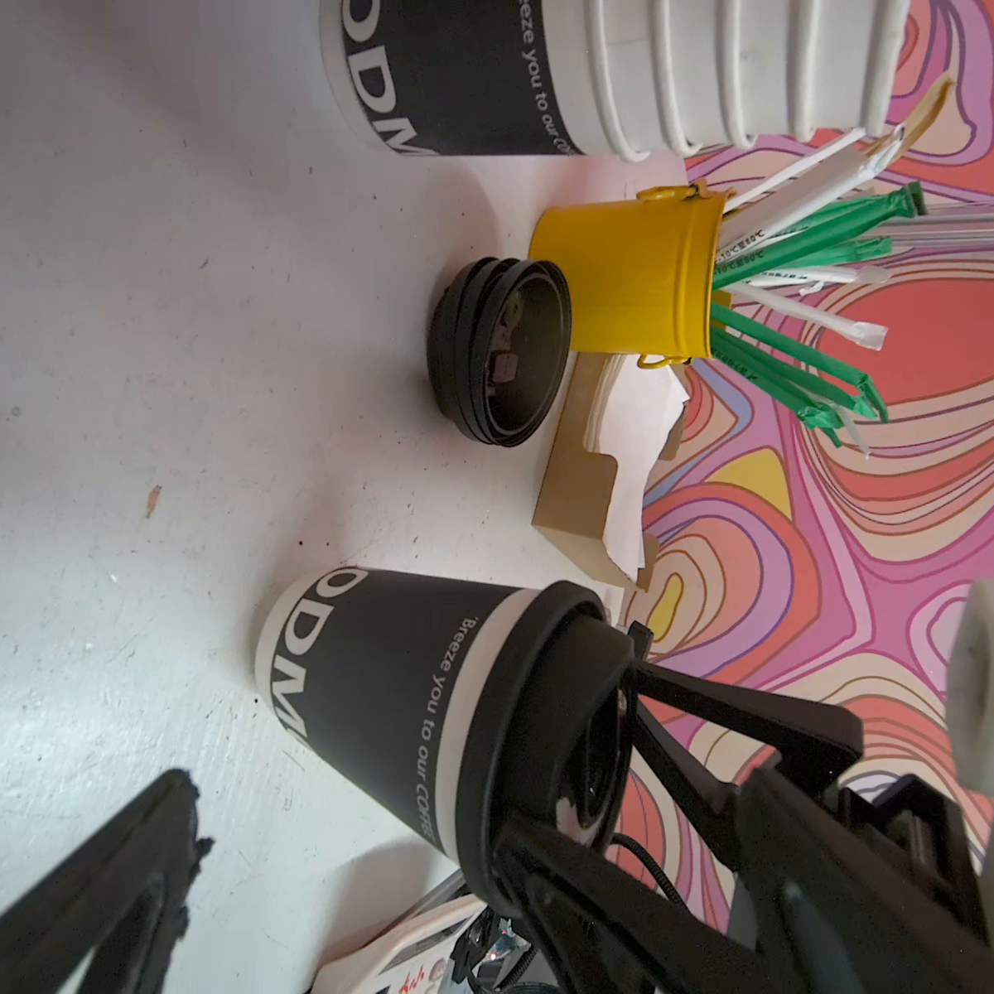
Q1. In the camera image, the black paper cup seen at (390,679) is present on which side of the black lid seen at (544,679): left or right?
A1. left

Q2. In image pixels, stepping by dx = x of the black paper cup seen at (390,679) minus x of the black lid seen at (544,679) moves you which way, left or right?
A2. left

